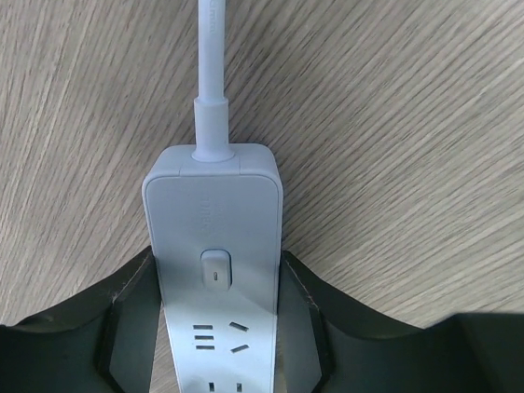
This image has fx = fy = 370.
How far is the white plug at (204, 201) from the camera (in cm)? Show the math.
Actual span ~ 4.3 cm
Edges: (144, 201), (282, 201)
Span in pixels = 282 - 144 = 138 px
Depth = focal length * actual span / span in pixels = 370 * 4.3 / 138 = 11.5 cm
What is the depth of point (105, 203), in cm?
17.1
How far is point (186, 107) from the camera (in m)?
0.132
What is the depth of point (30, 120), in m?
0.159
